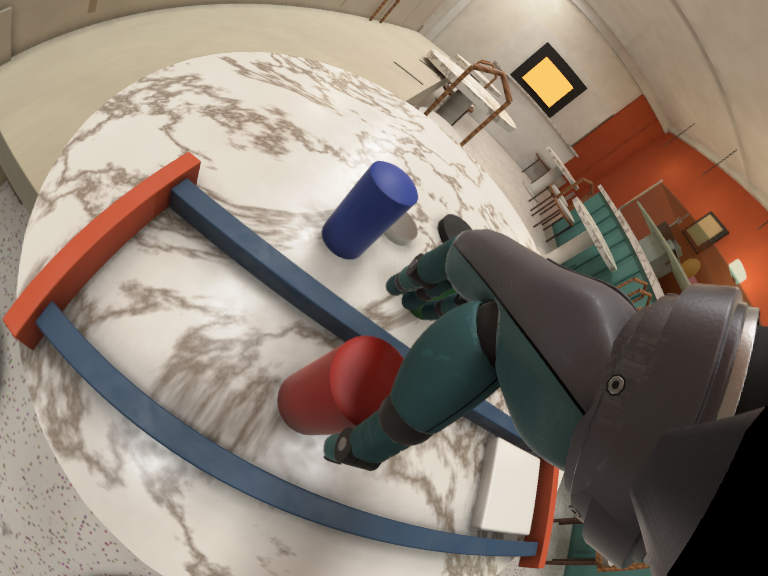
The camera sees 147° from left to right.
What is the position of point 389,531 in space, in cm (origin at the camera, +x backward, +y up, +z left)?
(-18.7, -19.9, -0.4)

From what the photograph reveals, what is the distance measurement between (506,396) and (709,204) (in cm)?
557.5

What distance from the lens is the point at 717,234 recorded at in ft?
7.089

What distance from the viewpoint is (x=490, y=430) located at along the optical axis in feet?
1.096

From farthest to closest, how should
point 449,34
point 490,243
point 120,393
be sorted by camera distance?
point 449,34 > point 120,393 > point 490,243

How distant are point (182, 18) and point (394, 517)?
1230 millimetres

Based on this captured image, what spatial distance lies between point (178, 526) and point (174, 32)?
3.285 feet

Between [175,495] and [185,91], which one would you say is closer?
[175,495]

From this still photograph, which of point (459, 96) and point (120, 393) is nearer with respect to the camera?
point (120, 393)

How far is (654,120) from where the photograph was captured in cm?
372.3

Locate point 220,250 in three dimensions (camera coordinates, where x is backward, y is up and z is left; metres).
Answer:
(-0.241, 0.034, 0.148)

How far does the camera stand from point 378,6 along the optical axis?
1644 millimetres

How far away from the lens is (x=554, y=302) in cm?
6.1

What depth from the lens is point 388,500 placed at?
226 mm

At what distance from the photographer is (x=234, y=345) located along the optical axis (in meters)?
0.215

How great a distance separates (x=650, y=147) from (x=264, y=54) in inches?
291.86

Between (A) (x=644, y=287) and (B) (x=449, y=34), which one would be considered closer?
(A) (x=644, y=287)

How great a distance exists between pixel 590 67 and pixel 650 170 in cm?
235.2

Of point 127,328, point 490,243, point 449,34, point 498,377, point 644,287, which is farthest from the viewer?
point 449,34

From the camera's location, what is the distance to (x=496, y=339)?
74mm

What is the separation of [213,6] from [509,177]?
4.266 metres

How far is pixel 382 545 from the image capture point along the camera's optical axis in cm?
19.9

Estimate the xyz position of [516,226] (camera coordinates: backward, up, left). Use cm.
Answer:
(-73.7, 16.5, -35.6)
